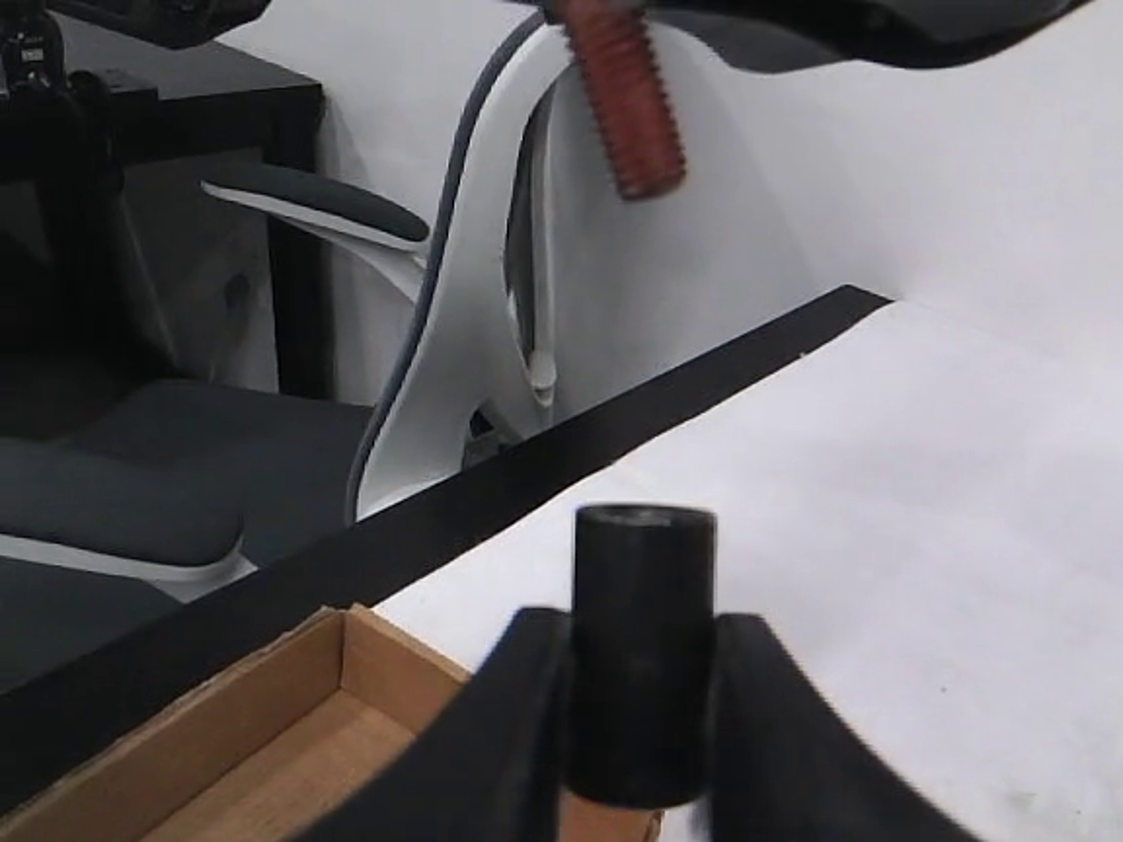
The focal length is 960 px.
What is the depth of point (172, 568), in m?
0.567
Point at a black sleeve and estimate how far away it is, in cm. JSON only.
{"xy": [644, 636], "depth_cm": 10.5}
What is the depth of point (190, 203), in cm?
141.8
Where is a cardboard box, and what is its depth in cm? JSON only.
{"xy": [188, 751], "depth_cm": 33.7}
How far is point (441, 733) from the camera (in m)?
0.086
